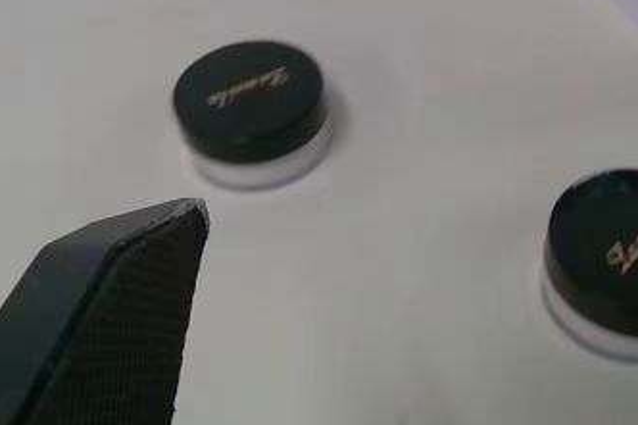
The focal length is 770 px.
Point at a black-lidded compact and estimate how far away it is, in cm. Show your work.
Position in the image: (635, 264)
Endpoints: (637, 170), (637, 360)
Apparent size = 360 - 170 = 190 px
Physical size ≈ 5.5 cm
Distance from the camera = focal length · physical size / apparent size = 770 · 5.5 / 190 = 22.3 cm
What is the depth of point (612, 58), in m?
0.301
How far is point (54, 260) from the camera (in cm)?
7.4
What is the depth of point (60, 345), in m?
0.063
